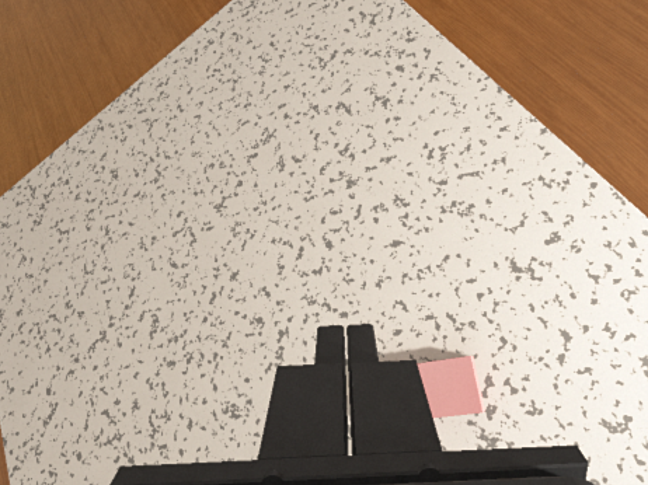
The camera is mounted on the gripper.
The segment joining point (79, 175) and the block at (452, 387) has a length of 58.3 centimetres.
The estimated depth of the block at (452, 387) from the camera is 36.5 centimetres.
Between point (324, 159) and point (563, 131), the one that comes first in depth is point (324, 159).
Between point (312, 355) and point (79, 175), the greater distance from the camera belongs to point (79, 175).
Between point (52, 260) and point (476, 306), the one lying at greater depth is point (52, 260).
